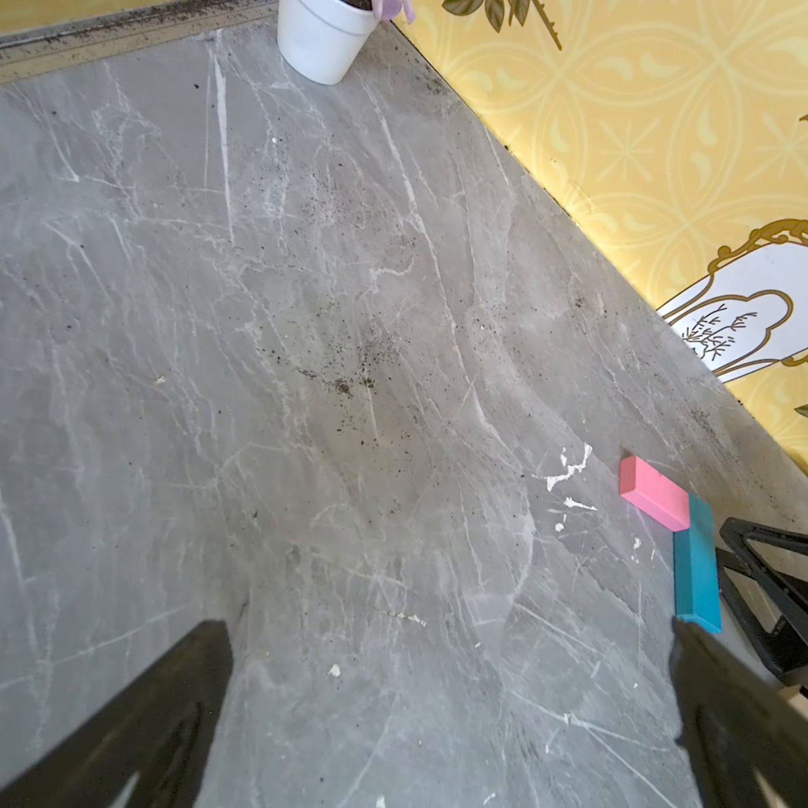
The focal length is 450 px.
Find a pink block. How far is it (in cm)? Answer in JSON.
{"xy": [646, 489], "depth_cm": 32.7}
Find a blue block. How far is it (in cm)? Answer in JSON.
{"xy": [695, 543], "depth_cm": 33.3}
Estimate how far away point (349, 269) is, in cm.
27.9
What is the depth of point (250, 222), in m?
0.254
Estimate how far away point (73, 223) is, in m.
0.204
